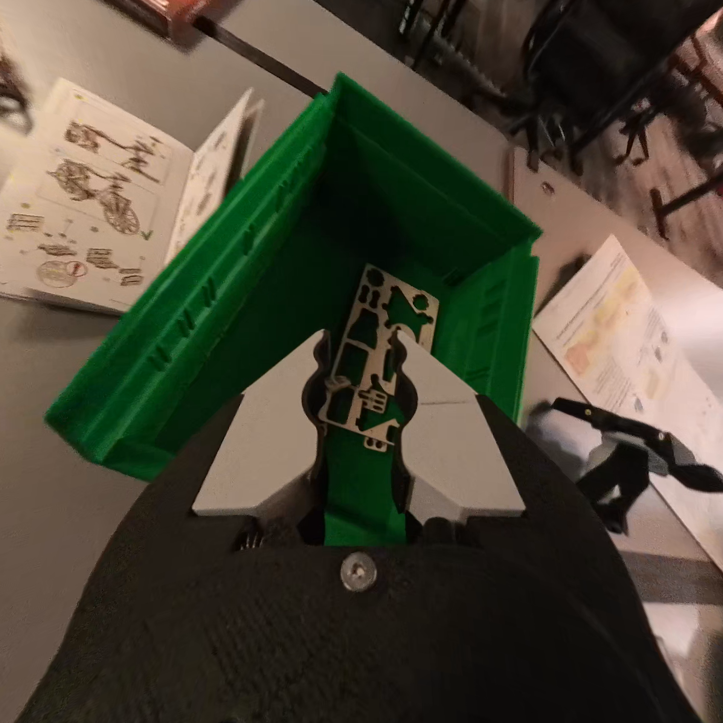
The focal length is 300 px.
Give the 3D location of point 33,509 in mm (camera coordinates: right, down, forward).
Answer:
(-184, 83, 170)

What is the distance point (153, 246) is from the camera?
0.230 meters

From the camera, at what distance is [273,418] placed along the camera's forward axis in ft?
0.282

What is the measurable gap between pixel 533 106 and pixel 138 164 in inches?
87.49

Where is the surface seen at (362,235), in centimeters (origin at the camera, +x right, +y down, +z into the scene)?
(0.1, -13.2, 31.7)

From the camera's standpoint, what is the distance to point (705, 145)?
3.320 m

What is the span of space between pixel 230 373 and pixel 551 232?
495mm

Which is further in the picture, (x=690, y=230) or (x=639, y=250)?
(x=690, y=230)

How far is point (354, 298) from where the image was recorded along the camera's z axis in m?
0.290

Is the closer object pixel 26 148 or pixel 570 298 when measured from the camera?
pixel 26 148

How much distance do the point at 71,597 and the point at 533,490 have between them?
0.242m

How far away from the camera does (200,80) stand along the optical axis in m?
0.296

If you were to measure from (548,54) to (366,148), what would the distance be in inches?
71.18

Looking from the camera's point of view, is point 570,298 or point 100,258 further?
point 570,298

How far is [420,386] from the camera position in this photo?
0.098m

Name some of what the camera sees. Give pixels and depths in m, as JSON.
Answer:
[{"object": "green bin", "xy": [250, 313], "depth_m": 0.248}, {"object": "booklet", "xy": [82, 196], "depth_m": 0.208}]

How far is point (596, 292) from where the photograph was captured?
0.445 metres

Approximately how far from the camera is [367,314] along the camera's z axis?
29.1 cm
